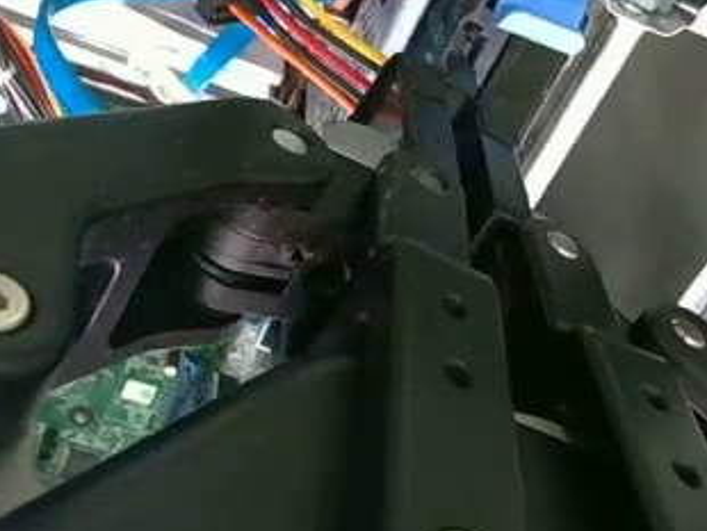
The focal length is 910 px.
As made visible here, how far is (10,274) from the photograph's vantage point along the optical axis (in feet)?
0.24

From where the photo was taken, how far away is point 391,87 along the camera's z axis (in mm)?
147

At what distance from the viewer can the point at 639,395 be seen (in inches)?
3.67

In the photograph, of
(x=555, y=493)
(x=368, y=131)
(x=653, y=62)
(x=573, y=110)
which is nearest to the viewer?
(x=555, y=493)

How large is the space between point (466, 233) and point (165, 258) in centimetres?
3.6

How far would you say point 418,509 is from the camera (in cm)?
6.7

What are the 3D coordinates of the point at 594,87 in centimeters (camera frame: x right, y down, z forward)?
(4.8, -3.5, 17.5)

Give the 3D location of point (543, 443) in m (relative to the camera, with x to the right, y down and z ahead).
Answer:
(0.019, 0.017, 0.091)

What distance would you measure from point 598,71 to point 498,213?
2.38 inches

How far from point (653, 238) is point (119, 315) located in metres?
0.17

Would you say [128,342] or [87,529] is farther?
[128,342]

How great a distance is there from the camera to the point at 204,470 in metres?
0.07

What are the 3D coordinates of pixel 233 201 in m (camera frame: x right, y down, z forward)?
(-0.013, -0.007, 0.103)

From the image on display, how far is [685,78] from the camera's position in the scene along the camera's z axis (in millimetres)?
247

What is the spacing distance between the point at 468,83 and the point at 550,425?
3.39 inches

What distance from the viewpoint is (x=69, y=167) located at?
0.289 feet

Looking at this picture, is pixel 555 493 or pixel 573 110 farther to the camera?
pixel 573 110

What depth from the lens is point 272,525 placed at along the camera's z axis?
0.07 meters

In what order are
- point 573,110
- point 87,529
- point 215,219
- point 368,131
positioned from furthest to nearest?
point 573,110
point 368,131
point 215,219
point 87,529

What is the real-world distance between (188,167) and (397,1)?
9.5cm

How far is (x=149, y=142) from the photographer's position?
97mm

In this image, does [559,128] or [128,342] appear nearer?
[128,342]

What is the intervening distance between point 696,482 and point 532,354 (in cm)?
3.0
